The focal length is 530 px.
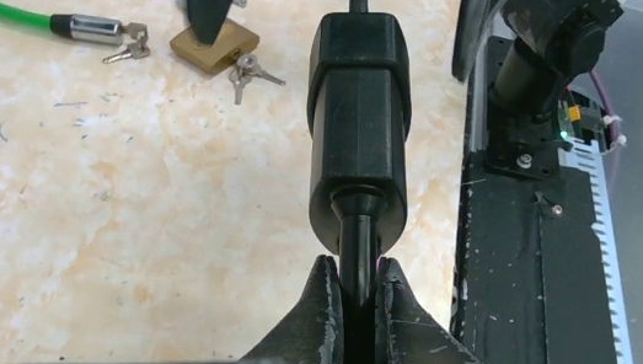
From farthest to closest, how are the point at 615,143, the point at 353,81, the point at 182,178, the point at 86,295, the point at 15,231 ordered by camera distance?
the point at 615,143
the point at 182,178
the point at 15,231
the point at 86,295
the point at 353,81

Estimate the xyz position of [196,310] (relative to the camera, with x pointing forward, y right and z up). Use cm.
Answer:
(35.3, -8.2, -8.5)

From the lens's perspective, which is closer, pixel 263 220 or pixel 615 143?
pixel 263 220

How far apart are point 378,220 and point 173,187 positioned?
0.32 m

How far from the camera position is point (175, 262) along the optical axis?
0.37m

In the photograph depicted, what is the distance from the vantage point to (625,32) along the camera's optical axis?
0.64 meters

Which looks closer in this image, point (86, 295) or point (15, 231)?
point (86, 295)

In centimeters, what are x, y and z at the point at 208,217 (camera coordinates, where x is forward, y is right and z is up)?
(40.0, -8.3, -2.6)

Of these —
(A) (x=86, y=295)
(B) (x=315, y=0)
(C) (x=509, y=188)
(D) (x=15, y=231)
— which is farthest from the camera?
(B) (x=315, y=0)

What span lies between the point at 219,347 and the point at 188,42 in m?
0.29

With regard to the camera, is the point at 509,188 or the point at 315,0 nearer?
the point at 509,188

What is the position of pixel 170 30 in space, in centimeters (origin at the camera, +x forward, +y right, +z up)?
(52.8, -14.4, 14.6)

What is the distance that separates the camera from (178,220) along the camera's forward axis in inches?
15.55

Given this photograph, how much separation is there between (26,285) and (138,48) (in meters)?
0.24

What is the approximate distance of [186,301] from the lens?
1.168 ft

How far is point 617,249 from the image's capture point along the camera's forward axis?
1.386ft

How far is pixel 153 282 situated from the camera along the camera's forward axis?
0.36 meters

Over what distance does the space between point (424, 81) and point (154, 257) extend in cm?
30.9

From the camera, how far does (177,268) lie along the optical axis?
0.37 meters

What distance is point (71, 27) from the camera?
0.49 meters

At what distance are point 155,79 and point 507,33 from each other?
1.259 ft

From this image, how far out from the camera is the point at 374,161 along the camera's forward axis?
0.12 m

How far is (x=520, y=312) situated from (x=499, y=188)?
0.12 meters
